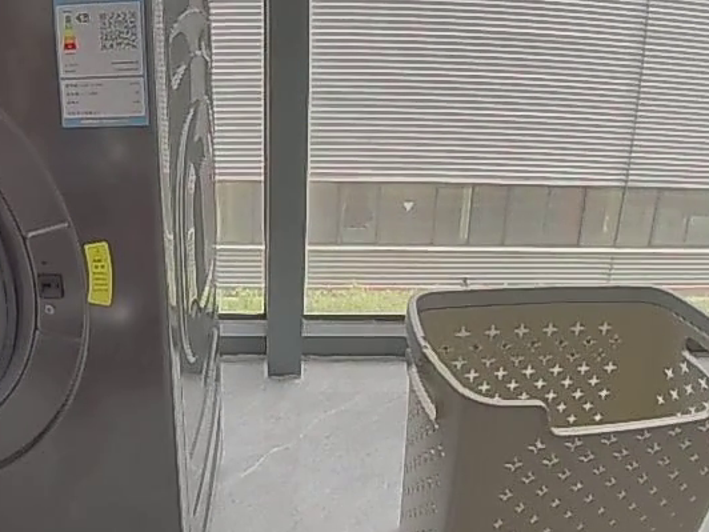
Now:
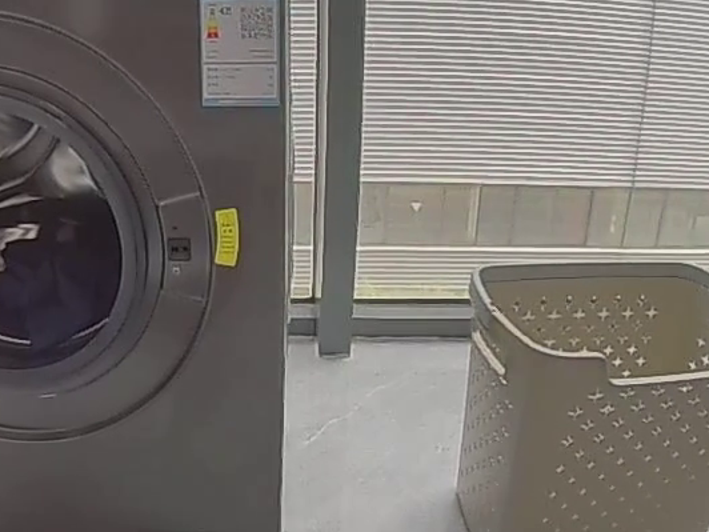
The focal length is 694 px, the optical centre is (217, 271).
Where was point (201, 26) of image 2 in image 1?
[57, 36]
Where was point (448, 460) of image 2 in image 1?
[391, 498]
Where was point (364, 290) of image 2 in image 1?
[332, 300]
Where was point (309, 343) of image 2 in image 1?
[257, 363]
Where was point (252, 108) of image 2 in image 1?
[118, 128]
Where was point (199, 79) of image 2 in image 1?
[58, 96]
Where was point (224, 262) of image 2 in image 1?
[98, 299]
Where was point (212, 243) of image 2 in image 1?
[84, 279]
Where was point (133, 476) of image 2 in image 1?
[26, 524]
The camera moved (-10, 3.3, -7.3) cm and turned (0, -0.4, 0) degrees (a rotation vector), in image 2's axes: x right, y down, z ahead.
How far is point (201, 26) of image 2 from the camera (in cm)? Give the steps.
In image 1: (57, 36)
Lens distortion: too large to triangulate
Depth by eye ≈ 55.8 cm
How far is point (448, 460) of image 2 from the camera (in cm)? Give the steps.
In image 1: (391, 498)
Lens distortion: too large to triangulate
Depth by eye ≈ 104.8 cm
